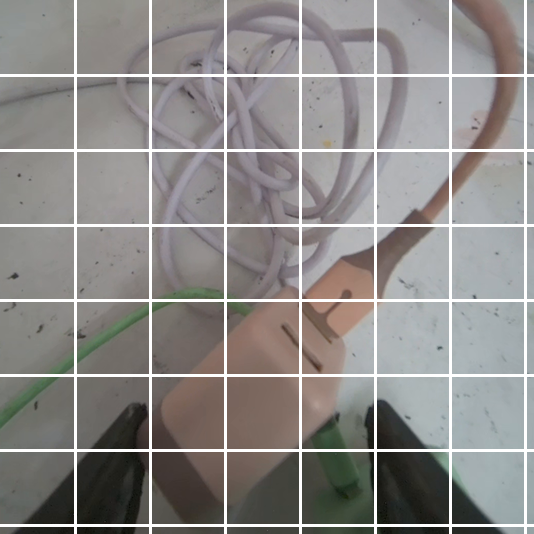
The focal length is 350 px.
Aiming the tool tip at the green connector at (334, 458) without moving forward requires 22 millimeters to the right and 14 millimeters down.
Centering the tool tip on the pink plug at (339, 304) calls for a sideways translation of 18 millimeters to the right.
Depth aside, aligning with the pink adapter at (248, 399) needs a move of 2 millimeters to the left and 27 millimeters up.
